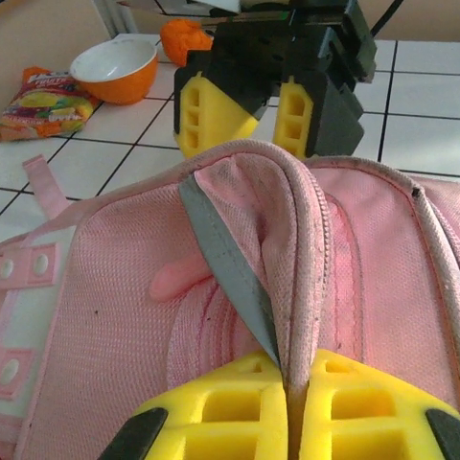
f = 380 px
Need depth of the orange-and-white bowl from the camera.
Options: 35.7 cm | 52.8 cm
52.8 cm
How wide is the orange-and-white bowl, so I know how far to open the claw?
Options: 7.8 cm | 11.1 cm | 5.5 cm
11.1 cm
